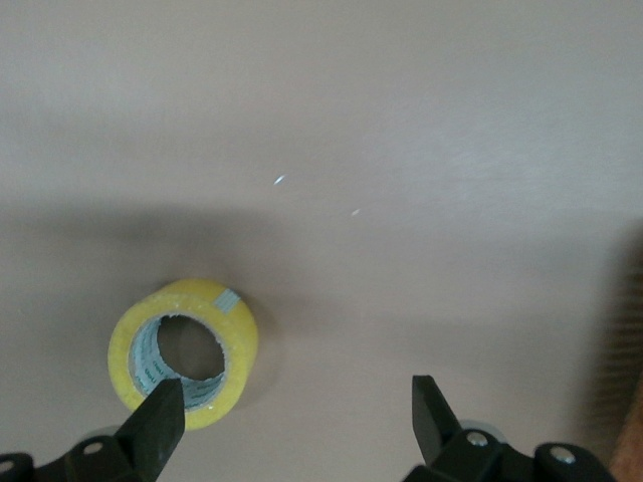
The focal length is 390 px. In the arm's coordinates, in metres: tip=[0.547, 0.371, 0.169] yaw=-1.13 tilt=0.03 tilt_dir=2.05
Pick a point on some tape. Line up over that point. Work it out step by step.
Tape: at (137, 364)
Where the gripper would land: (315, 289)
Error right in the picture ≈ -0.139 m
Error up in the picture ≈ -0.051 m
Picture right, in the arm's axes = (cos(yaw), sin(yaw)) = (cos(-1.13), sin(-1.13)) = (0.427, -0.904)
Picture up, in the arm's axes = (-sin(yaw), cos(yaw)) = (0.904, 0.427)
Move = error right × picture right + error up × picture up = -0.139 × (0.427, -0.904) + (-0.051) × (0.904, 0.427) = (-0.105, 0.104) m
Goal = tip + move = (0.547, 0.371) + (-0.105, 0.104) = (0.442, 0.475) m
Distance to move = √((-0.105)² + 0.104²) = 0.148 m
Already lined up (within 0.02 m)? 0.148 ≥ 0.02, so no
